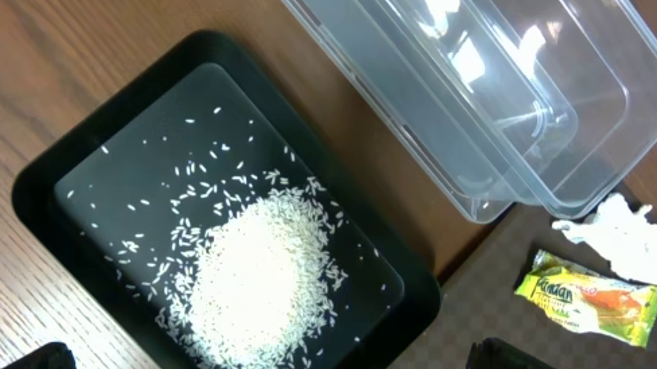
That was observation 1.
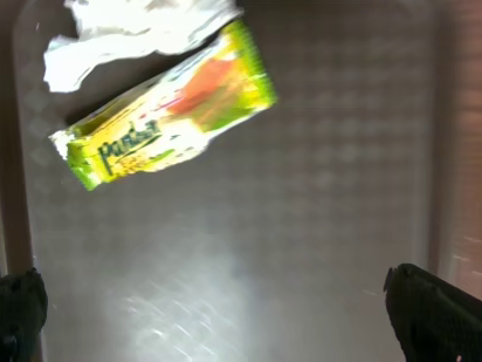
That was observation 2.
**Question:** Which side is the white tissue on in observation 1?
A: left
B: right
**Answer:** B

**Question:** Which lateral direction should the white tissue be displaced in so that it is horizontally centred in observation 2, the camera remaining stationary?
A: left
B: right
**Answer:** B

